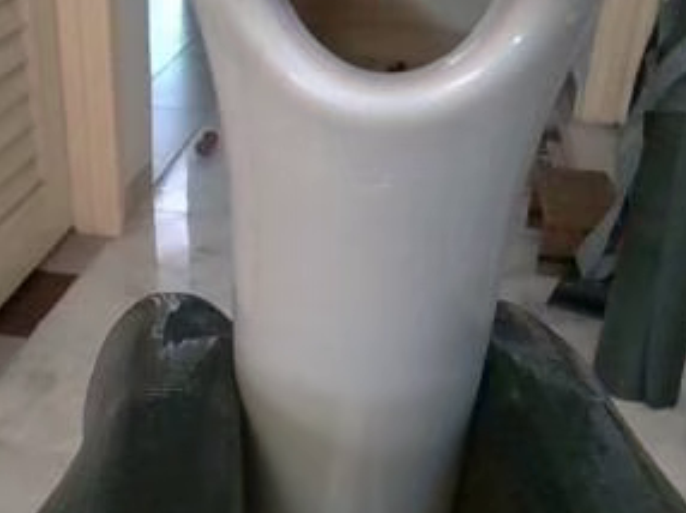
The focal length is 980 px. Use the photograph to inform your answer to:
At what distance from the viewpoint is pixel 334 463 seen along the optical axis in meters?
0.077

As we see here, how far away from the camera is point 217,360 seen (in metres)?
0.083

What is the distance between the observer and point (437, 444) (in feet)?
0.258

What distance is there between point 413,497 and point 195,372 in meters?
0.021

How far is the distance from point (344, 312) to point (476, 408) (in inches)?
0.77

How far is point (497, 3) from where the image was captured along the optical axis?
0.063 metres

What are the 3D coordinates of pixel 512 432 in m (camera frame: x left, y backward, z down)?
(-0.013, -0.078, 0.014)

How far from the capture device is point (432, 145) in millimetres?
63

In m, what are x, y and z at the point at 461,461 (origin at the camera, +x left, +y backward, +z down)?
(-0.010, -0.084, 0.017)

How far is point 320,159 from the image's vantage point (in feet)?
0.209

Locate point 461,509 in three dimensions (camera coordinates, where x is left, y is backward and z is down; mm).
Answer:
(-10, -85, 22)

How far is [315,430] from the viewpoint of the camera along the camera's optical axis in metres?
0.076

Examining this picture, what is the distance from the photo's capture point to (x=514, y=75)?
0.207 feet

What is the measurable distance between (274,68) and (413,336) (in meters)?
0.022

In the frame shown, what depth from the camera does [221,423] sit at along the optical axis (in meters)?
0.077
